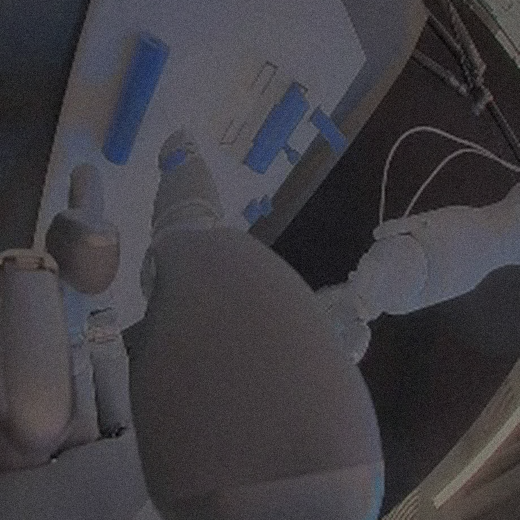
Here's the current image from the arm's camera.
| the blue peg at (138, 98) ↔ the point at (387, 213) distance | 83.7 centimetres |
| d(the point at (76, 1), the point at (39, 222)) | 9.6 centimetres |
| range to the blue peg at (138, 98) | 11.3 centimetres |
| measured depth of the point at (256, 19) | 16.0 centimetres |
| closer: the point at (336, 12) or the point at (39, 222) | The point at (39, 222) |
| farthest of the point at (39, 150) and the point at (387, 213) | The point at (387, 213) |
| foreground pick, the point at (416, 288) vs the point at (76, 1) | The point at (76, 1) |
